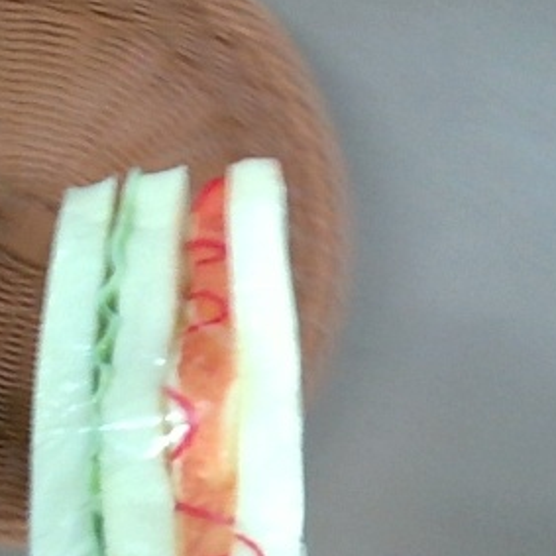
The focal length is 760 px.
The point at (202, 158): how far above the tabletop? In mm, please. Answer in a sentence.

Its height is 16 mm.

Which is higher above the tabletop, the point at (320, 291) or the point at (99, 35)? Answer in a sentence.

It's the point at (320, 291).

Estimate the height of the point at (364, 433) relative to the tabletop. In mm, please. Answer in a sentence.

It's 0 mm up.

